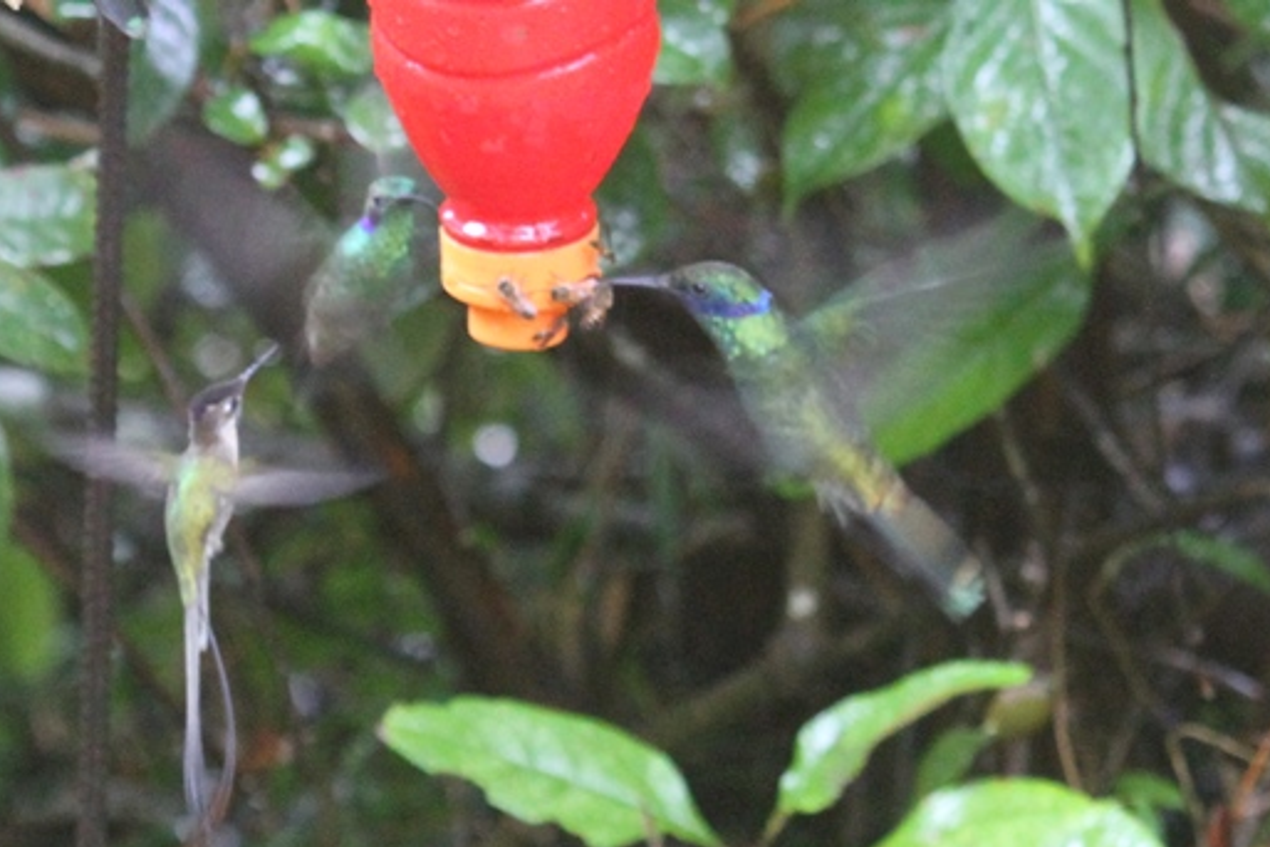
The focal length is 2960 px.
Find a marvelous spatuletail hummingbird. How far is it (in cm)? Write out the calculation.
Position in the image: (201, 531)
Edge pixels: (196, 823), (216, 382)
Apparent size = √((216 - 196)² + (823 - 382)²) = 441 px
Physical size ≈ 10.4 cm
Depth = focal length × physical size / apparent size = 2960 × 10.4 / 441 = 69.8 cm
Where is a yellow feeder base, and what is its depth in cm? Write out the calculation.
Position in the image: (516, 288)
Edge pixels: (446, 291), (597, 273)
Apparent size = √((597 - 446)² + (291 - 273)²) = 152 px
Physical size ≈ 3.3 cm
Depth = focal length × physical size / apparent size = 2960 × 3.3 / 152 = 64.3 cm
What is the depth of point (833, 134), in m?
0.902
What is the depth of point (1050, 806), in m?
0.840
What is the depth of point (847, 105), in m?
0.902
